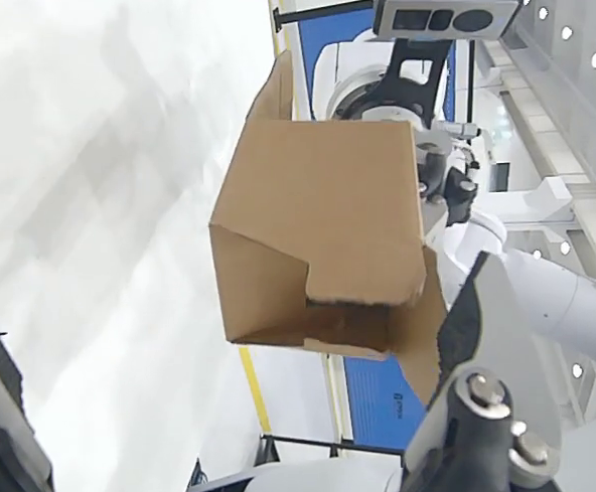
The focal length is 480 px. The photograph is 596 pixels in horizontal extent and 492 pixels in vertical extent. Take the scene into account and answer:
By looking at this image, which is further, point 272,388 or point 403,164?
point 272,388

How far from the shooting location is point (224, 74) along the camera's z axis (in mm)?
507

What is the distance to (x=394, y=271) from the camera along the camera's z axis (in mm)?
183

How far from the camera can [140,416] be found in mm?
343

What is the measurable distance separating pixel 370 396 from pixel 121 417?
4.021 m

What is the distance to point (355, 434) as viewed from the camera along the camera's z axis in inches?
166.25

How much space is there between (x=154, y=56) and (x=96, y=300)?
19.3cm

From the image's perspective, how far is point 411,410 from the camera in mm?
4085

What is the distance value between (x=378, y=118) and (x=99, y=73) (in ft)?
0.585

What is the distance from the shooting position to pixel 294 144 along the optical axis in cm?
21.9

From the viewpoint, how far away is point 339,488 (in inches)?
22.76

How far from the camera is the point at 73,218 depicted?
0.849 feet

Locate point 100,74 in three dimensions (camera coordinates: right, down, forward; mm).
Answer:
(-123, -107, 284)

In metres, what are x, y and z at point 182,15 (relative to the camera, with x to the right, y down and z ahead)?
(-0.099, -0.201, 0.403)

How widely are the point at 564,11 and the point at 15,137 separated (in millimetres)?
7488

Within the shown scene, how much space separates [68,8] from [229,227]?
175 millimetres

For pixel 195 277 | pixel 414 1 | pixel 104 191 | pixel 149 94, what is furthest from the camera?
pixel 195 277

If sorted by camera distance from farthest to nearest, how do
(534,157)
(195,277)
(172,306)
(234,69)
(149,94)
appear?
1. (534,157)
2. (234,69)
3. (195,277)
4. (172,306)
5. (149,94)

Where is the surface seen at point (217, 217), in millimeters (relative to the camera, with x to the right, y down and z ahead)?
(-32, -11, 190)

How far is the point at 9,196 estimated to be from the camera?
0.209 m

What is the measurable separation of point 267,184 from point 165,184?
199 mm

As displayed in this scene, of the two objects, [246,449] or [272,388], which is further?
[272,388]

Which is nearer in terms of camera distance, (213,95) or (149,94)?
(149,94)
